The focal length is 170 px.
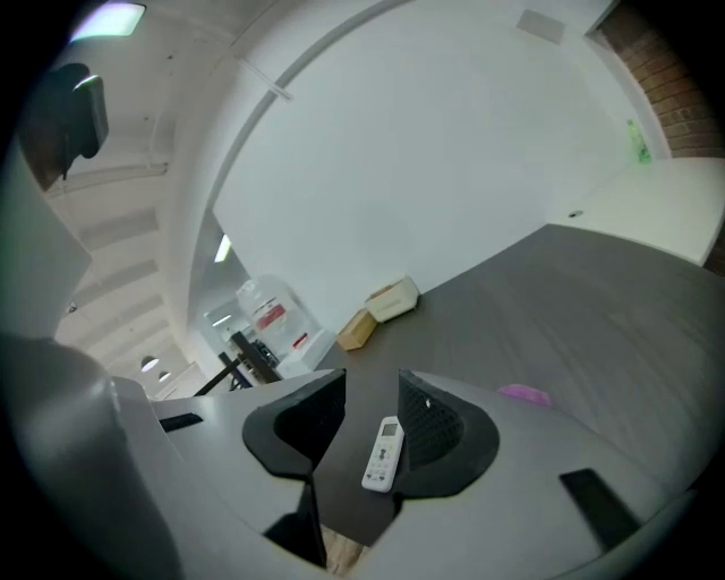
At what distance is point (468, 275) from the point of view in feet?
2.01

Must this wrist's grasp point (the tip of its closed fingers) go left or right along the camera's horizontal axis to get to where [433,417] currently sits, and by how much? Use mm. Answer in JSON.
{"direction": "right", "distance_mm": 38}

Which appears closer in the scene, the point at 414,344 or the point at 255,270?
the point at 414,344

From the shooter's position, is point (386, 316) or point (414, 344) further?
point (386, 316)

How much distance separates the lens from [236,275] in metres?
3.80

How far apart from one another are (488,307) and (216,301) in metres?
5.32

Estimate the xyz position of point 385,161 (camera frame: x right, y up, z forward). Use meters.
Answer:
(0.074, 0.508, 0.602)

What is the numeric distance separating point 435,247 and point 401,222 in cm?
17.5

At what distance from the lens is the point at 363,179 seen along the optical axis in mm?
659

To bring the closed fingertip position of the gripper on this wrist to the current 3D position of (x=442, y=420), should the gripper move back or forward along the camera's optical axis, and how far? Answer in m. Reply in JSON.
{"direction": "back", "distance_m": 0.047}

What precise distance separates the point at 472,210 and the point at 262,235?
1.14 m

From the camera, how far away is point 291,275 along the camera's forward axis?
98.5 centimetres

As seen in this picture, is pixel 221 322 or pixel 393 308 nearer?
pixel 393 308

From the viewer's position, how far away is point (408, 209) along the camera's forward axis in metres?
0.65

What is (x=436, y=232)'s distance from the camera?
64.9 cm

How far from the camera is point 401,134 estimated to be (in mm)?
540

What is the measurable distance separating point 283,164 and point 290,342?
3.138 feet

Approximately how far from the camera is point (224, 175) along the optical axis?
2.892 feet

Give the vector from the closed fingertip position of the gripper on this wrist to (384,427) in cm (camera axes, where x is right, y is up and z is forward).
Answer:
(3.9, -21.0, 15.7)

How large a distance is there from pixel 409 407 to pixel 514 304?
406mm

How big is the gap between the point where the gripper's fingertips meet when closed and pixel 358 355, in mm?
583

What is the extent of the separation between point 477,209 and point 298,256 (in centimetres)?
89.6

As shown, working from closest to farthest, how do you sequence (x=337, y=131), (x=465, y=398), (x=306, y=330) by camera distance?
(x=465, y=398), (x=337, y=131), (x=306, y=330)

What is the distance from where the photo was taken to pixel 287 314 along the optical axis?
87.9cm

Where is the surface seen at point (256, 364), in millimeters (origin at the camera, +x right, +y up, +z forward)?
(-1359, -957, 1776)

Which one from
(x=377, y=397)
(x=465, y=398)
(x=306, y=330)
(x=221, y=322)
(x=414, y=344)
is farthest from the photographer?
(x=221, y=322)

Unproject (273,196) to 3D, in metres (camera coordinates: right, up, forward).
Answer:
(-0.527, 0.505, 0.825)
